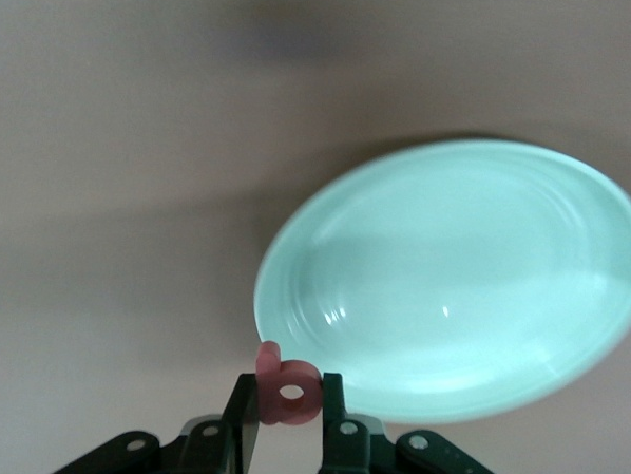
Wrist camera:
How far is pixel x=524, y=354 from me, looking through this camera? Roughly 248 mm
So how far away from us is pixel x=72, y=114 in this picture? Roughly 178 mm
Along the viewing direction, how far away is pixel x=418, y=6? Roughly 154 mm
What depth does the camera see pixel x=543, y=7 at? Roughly 154 mm
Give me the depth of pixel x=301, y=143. Roughly 185 mm
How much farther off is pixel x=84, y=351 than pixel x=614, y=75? Roughly 102 mm
